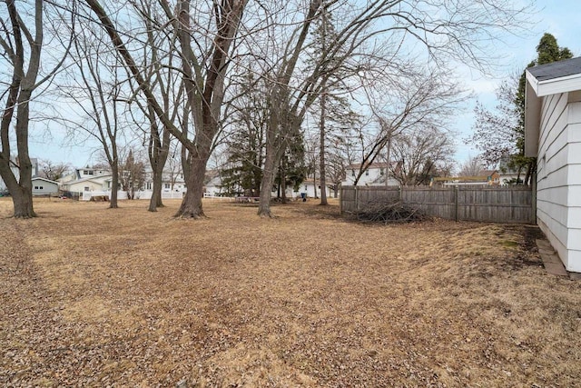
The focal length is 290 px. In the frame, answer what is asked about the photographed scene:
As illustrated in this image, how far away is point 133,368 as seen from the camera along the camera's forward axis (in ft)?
7.04

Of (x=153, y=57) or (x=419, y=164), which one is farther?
(x=419, y=164)

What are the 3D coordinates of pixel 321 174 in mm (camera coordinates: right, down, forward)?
(2269, -1381, 20844)

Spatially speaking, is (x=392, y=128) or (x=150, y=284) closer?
(x=150, y=284)

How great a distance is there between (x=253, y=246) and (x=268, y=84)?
10.7 feet

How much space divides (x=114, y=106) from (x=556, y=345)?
48.0 feet

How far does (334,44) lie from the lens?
9156 millimetres

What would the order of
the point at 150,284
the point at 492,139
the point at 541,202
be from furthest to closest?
the point at 492,139, the point at 541,202, the point at 150,284

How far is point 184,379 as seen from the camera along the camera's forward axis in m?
2.03

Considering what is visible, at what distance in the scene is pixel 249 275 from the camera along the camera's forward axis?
13.9 ft

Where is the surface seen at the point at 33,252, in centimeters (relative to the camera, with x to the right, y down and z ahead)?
(-488, 110, 546)

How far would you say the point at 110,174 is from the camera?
130ft

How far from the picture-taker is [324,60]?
30.8ft

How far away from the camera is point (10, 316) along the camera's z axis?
2.85 meters

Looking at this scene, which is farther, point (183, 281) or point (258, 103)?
point (258, 103)

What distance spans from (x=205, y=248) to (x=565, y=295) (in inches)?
209

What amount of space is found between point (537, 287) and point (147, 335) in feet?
12.5

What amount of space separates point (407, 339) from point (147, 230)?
7.43 m

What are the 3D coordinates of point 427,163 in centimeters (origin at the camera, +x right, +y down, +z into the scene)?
(1225, -277, 2580)

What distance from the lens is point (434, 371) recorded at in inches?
83.7

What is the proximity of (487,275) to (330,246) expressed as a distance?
316 cm

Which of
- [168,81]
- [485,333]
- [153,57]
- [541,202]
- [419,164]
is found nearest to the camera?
[485,333]

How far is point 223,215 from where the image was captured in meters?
12.2
